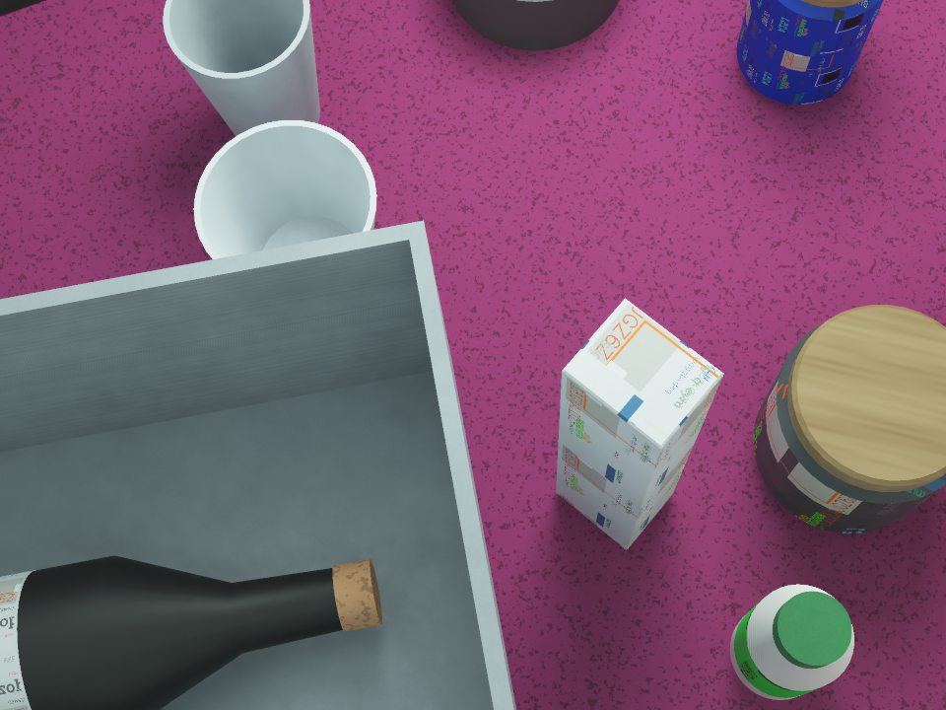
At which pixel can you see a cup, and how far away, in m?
(283, 189), 0.687 m

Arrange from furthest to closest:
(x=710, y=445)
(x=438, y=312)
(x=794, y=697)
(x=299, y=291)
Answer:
(x=710, y=445) > (x=794, y=697) > (x=299, y=291) > (x=438, y=312)

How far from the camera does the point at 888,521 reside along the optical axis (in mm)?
622

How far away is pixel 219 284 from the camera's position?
0.532 meters

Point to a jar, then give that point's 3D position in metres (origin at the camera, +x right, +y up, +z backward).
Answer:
(857, 420), at (0.163, -0.028, -0.570)

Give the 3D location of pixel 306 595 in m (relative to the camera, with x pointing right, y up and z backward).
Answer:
(-0.074, -0.107, -0.597)

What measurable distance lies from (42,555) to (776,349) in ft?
1.247

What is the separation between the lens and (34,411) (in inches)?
24.90

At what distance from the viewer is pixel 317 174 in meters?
0.676

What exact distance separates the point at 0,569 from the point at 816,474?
0.393m

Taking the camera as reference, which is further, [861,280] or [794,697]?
[861,280]

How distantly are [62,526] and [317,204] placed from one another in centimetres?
20.7

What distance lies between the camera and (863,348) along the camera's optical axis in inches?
22.83

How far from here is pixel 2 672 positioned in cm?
57.0

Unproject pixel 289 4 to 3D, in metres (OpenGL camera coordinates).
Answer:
(-0.092, 0.176, -0.674)

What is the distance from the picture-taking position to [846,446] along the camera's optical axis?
22.31 inches

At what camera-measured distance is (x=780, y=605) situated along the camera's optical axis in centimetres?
56.4

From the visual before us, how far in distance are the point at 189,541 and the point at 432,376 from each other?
14.5 centimetres

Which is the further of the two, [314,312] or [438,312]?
[314,312]
